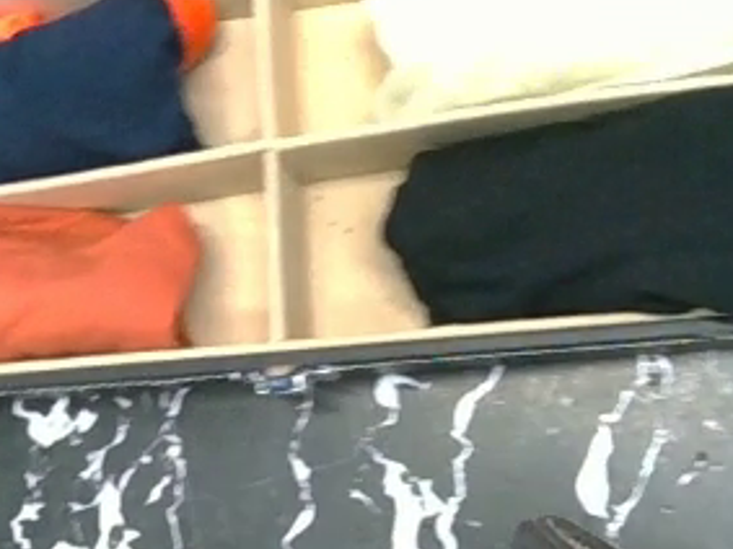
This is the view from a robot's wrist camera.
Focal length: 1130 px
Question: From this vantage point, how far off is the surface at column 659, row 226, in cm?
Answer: About 29.9cm

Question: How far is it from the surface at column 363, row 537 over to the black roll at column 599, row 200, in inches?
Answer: About 5.2in

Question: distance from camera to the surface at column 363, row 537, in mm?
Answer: About 358mm

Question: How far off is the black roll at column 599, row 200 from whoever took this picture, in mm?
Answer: About 305mm

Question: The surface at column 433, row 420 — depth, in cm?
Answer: About 36.0cm

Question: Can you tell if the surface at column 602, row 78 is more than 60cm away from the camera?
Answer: No

